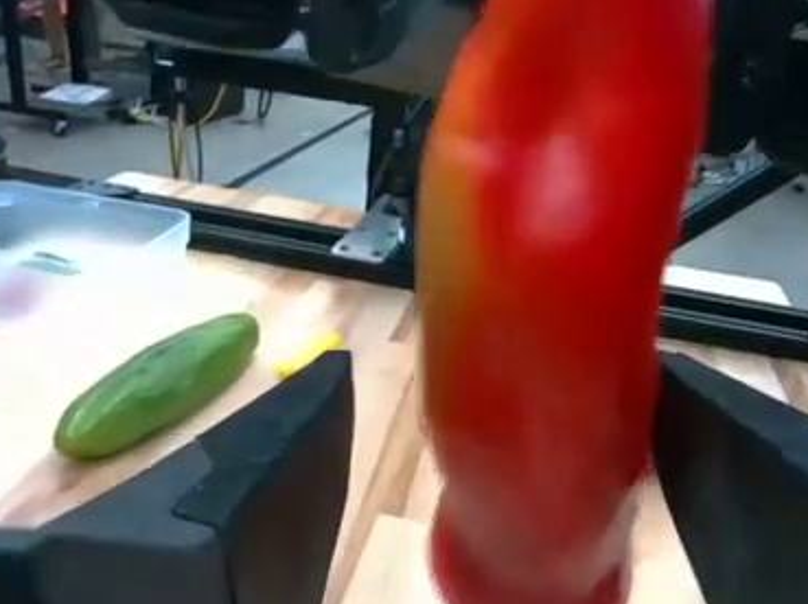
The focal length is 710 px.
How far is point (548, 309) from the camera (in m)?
0.079
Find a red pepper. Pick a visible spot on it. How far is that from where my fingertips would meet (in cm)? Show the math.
Where the fingertips would meet: pixel (503, 380), depth ~ 11.0 cm
Red pepper: pixel (566, 141), depth ~ 7.5 cm
Forward = object depth - fingertip depth = 7.5 - 11.0 = -3.5 cm
Right of the fingertips ~ 0.3 cm
Down from the fingertips ~ -3.1 cm
Distance = sqrt(forward**2 + right**2 + down**2) = sqrt((-3.5)**2 + 0.3**2 + (-3.1)**2) = 4.7 cm
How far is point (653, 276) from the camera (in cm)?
8.0
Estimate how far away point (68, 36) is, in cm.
422.6
